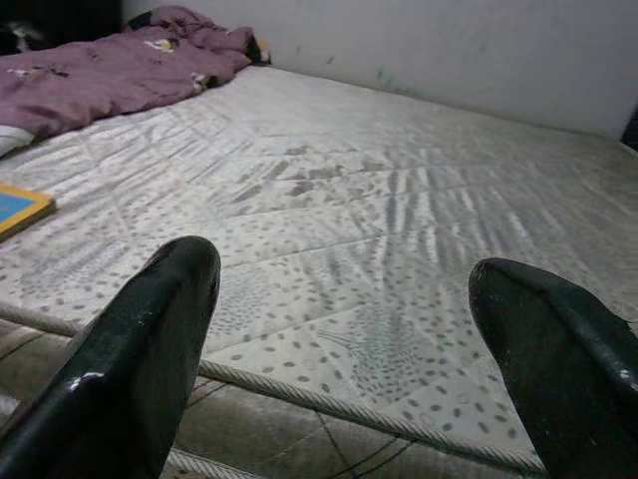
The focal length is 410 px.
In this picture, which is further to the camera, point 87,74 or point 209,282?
point 87,74

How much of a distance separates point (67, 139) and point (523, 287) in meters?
0.70

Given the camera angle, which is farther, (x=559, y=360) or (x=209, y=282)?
(x=209, y=282)

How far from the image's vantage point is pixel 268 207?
0.53 metres

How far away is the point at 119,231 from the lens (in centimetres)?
42.9

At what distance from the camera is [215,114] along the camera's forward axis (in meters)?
0.83

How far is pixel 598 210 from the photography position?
0.75m

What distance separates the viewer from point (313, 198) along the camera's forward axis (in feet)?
1.87

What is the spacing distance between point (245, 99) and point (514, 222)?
673 mm

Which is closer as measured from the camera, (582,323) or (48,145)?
(582,323)

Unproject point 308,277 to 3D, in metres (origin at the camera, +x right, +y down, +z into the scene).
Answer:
(-0.014, 0.038, 0.409)

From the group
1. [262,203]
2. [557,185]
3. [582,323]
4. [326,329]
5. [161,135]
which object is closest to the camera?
[582,323]

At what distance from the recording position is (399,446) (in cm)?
27.8

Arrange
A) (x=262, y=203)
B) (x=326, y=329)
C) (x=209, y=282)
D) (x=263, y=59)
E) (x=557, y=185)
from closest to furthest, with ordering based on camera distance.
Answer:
(x=209, y=282), (x=326, y=329), (x=262, y=203), (x=557, y=185), (x=263, y=59)

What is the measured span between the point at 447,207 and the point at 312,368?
15.91 inches

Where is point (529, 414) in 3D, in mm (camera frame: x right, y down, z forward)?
(40, 34, 77)

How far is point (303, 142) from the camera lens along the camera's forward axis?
2.522ft

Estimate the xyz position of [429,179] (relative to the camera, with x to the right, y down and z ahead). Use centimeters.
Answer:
(19.1, -11.0, 71.7)

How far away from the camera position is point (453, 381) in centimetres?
32.3

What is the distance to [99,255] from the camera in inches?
15.29

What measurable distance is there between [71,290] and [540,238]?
59.9cm

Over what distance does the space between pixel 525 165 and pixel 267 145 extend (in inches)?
23.59

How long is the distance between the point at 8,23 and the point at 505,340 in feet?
5.02
